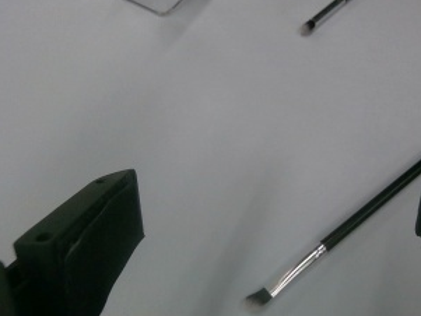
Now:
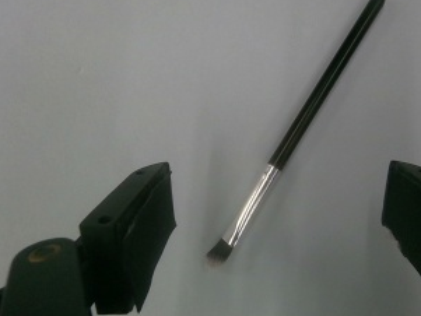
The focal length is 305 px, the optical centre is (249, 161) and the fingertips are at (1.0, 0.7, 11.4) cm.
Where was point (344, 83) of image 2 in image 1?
[398, 202]
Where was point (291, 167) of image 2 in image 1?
[339, 250]
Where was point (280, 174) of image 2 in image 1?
[327, 254]
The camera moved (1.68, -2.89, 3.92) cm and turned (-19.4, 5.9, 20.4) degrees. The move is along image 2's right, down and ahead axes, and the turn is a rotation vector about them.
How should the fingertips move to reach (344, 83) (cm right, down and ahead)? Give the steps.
In image 1: (398, 202)
Lens distortion: small
Corrected for the turn = (398, 202) rotated by (19.4, -5.9, -20.4) degrees = (353, 51)
Shift in y = 51 - 83 = -32 px
Pixels from centre = 51 - 161 = -110 px
Depth = (focal length · move down - pixels from centre · move ahead) / shift = (305 · (-2.89) - (-110) · 3.92) / (-32) = (-881.45 - (-431.2)) / (-32) = -450.25 / (-32) = 14.1 cm
Right of the camera = (x - centre x) · depth / focal length = (344 - 249) · 14.1 / 305 = 4.4 cm
Down from the camera = (y - centre y) · depth / focal length = (83 - 161) · 14.1 / 305 = -3.6 cm
From the fingertips = (right, down, depth) - fingertips = (4.4, -3.6, 14.1) - (1.0, 0.7, 11.4) = (3.4, -4.3, 2.7) cm
Between the fingers? no
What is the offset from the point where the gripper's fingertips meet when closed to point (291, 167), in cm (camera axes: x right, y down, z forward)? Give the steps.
In image 1: (339, 250)
Lens distortion: small
Corrected for the turn = (339, 250) rotated by (19.4, -5.9, -20.4) degrees = (311, 116)
Shift in y = 116 - 167 = -51 px
Pixels from centre = 116 - 161 = -45 px
Depth = (focal length · move down - pixels from centre · move ahead) / shift = (305 · (-2.89) - (-45) · 3.92) / (-51) = (-881.45 - (-176.4)) / (-51) = -705.05 / (-51) = 13.8 cm
Right of the camera = (x - centre x) · depth / focal length = (291 - 249) · 13.8 / 305 = 1.9 cm
Down from the camera = (y - centre y) · depth / focal length = (167 - 161) · 13.8 / 305 = 0.3 cm
From the fingertips = (right, down, depth) - fingertips = (1.9, 0.3, 13.8) - (1.0, 0.7, 11.4) = (0.9, -0.4, 2.4) cm
Between the fingers? no
